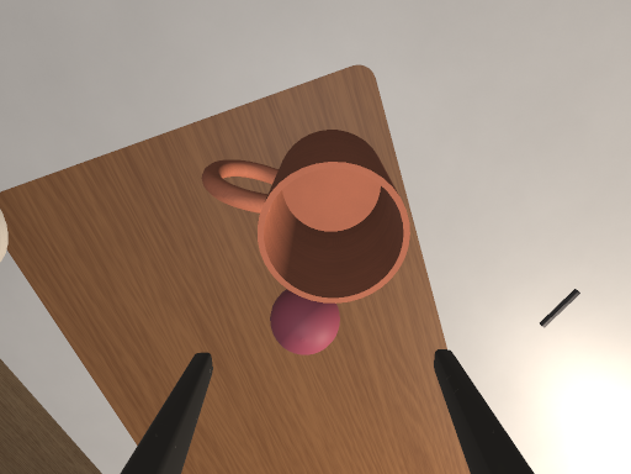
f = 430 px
Q1. Work out how far the ball located at (303, 324) is from the mug located at (323, 216).
A1. 7.2 centimetres

Q2. How far back from the lens is the ball located at (303, 324)?
A2. 27.1 centimetres

Q3. How far off is the mug located at (323, 216) from whoever took this picture?
A3. 28.7 centimetres

Q4. Assess if the spot at pixel (499, 254) is at a larger distance from the camera than the spot at pixel (295, 42). Yes or no?
A4. yes

Q5. checking depth order, the spot at pixel (88, 346) or the spot at pixel (95, 183) nearer the camera?
A5. the spot at pixel (95, 183)

Q6. Distance, the spot at pixel (595, 282) to the spot at pixel (95, 183)?
A6. 35.7 centimetres

Q7. I'd like the distance from the camera to the spot at pixel (587, 211).
A7. 28.6 centimetres

Q8. how far apart the spot at pixel (587, 211) and the spot at pixel (88, 346)
A8. 38.1 centimetres

